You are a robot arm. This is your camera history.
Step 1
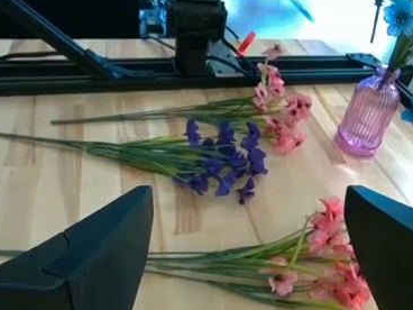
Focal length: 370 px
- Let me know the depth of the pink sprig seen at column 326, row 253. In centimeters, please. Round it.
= 36
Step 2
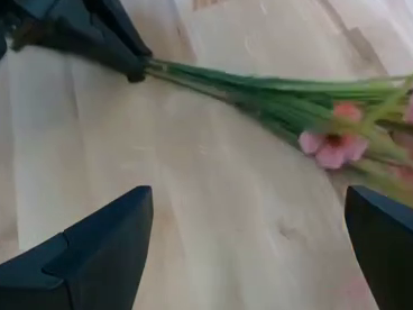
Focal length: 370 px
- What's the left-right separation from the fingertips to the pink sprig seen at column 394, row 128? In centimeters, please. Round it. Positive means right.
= 8
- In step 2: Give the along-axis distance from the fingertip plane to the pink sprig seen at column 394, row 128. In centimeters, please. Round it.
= 9
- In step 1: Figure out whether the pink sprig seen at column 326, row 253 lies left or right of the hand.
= right
